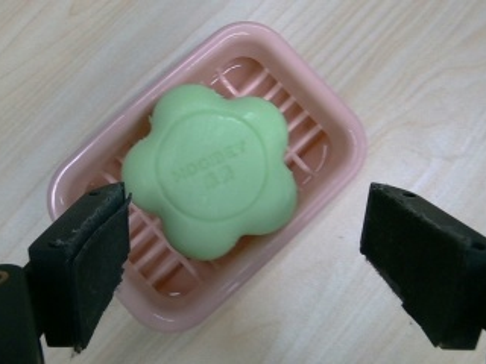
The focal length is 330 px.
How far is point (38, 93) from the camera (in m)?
0.167
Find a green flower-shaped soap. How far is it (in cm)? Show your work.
Location: (208, 178)
Edge pixels: (175, 90), (243, 234)
Span in pixels = √((243 − 175)² + (234 − 90)²) = 159 px
Real span ≈ 5.8 cm
Distance from the camera = focal length × real span / span in pixels = 330 × 5.8 / 159 = 12.0 cm
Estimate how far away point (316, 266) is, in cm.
16.4
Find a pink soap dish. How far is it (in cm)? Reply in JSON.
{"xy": [245, 62], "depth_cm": 15.6}
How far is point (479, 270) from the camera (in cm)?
6.4
